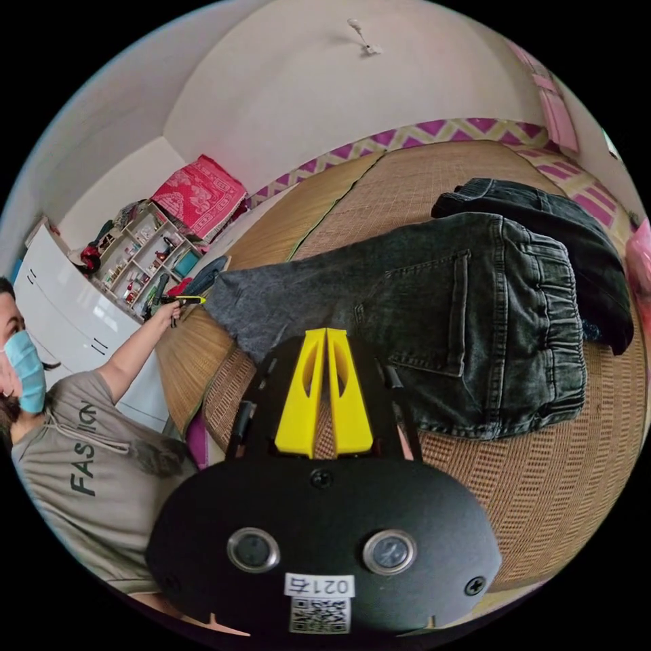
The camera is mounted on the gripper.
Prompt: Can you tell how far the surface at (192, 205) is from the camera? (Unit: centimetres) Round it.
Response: 172 cm.

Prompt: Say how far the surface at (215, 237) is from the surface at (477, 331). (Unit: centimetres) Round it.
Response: 275 cm.

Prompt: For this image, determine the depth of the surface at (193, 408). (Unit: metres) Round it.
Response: 0.42 m.

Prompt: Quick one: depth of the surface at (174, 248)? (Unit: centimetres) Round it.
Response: 191 cm.

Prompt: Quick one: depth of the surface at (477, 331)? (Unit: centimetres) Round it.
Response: 19 cm.

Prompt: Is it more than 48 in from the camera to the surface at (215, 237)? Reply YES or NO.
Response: YES.

